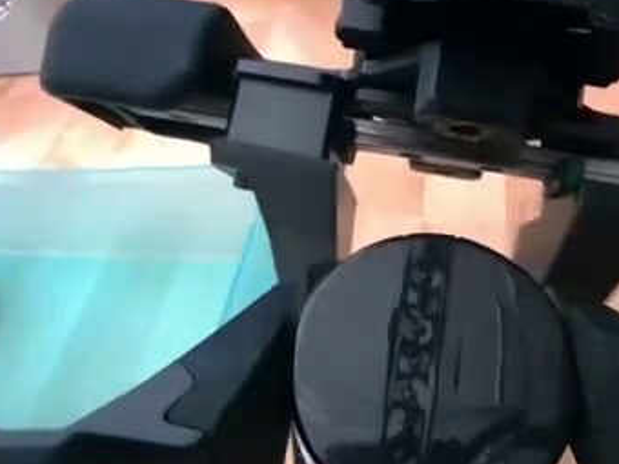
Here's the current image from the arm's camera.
### is point (15, 310) closer than 89 centimetres to the camera
yes

### is point (64, 37) closer than 26 centimetres to the camera
yes

### is point (272, 373) closer than 20 centimetres to the camera
yes

